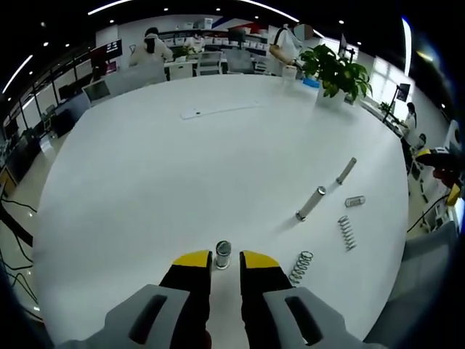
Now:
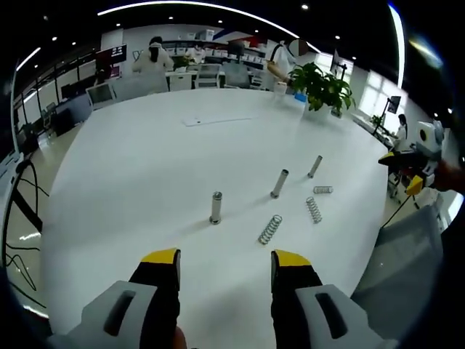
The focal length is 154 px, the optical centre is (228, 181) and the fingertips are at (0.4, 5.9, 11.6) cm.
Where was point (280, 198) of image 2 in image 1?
[307, 220]
